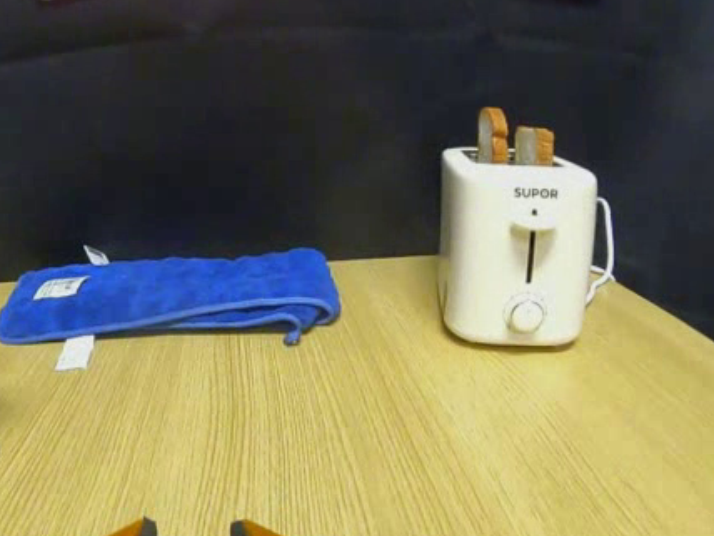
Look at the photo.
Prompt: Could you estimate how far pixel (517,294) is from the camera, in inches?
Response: 17.8 inches

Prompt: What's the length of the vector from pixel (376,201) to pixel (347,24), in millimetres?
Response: 252 millimetres

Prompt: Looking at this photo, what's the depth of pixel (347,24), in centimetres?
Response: 58.4 centimetres

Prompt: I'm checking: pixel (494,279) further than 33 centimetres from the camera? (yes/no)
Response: yes

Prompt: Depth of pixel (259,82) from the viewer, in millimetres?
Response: 596 millimetres

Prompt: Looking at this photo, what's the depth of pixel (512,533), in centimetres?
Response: 24.6 centimetres

